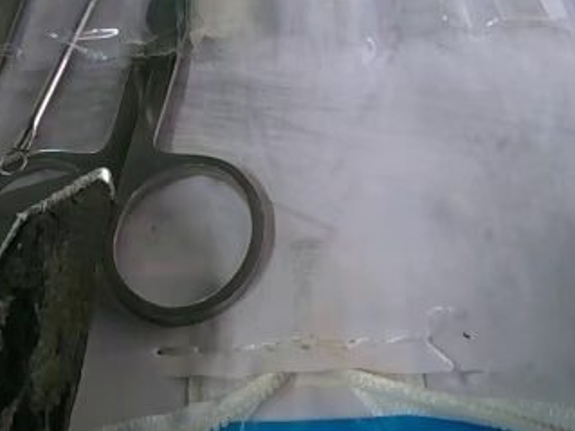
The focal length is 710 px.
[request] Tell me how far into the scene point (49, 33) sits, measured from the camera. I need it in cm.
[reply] About 12.3 cm.
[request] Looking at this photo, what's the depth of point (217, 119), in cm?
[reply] About 11.3 cm.
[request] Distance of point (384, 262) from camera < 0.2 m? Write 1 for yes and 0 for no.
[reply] 1
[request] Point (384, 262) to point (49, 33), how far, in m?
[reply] About 0.072 m.
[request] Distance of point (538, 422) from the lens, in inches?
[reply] About 3.3 in.
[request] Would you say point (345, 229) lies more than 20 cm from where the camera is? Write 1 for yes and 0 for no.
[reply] 0
